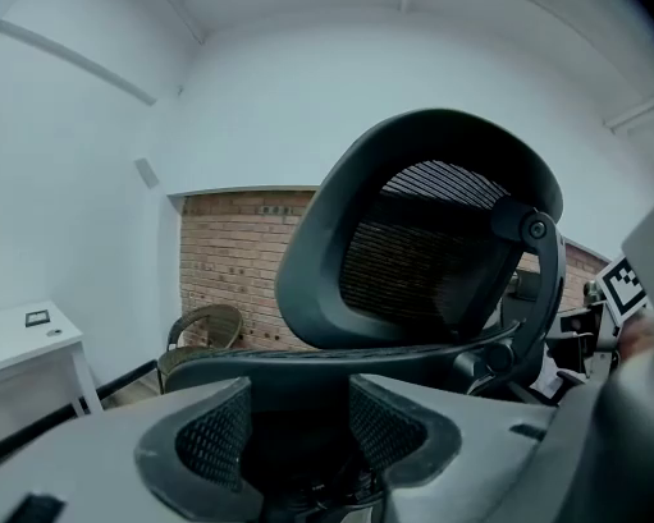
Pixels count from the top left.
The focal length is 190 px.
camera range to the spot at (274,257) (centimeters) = 118.8
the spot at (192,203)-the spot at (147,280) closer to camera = spot at (147,280)
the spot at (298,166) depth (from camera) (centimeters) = 101.4
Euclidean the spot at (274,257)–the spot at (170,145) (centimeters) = 122.1
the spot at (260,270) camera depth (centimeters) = 120.0
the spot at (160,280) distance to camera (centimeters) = 113.0
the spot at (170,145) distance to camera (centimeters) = 109.8
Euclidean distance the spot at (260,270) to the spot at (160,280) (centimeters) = 80.8
